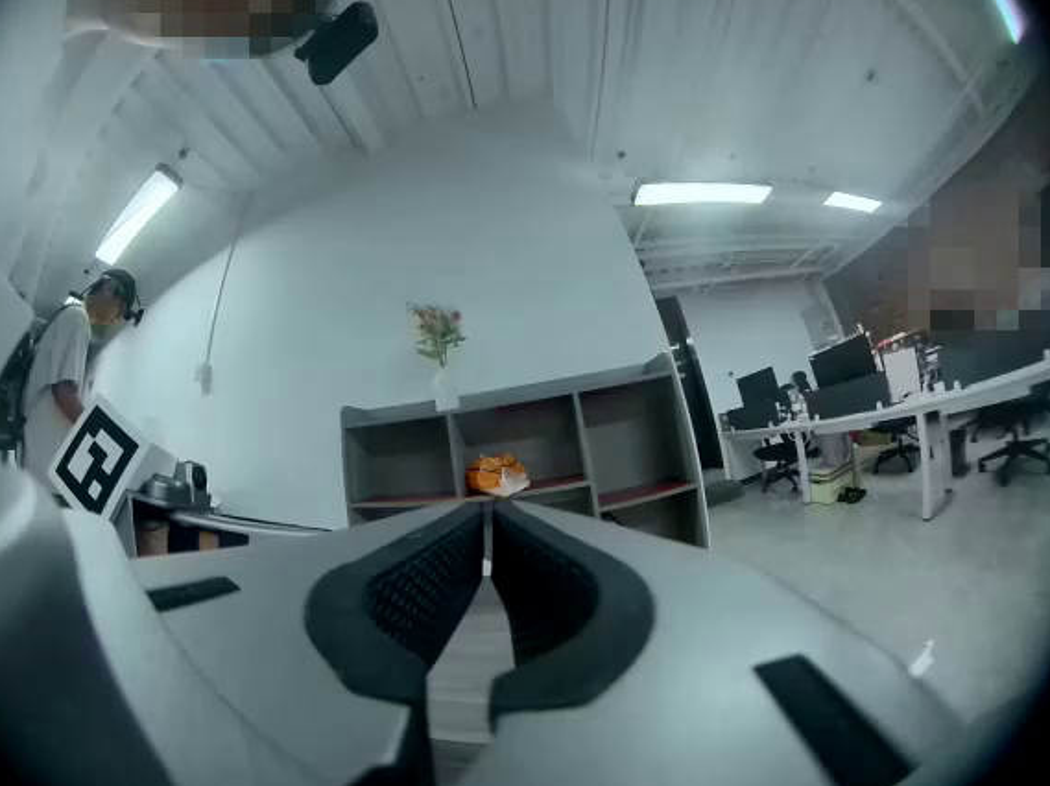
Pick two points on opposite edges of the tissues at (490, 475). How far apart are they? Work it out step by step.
Real size ≈ 14.3 cm
Endpoints: (467, 475), (526, 475)
Apparent size = 526 - 467 = 59 px
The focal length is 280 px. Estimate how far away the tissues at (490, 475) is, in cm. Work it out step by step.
Distance = focal length · real size / apparent size = 280 · 14.3 / 59 = 67.9 cm
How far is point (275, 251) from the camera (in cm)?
116.0
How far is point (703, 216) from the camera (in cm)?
225.6
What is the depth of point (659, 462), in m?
0.688
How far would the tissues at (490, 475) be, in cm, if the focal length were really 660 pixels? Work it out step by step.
Distance = focal length · real size / apparent size = 660 · 14.3 / 59 = 160.0 cm
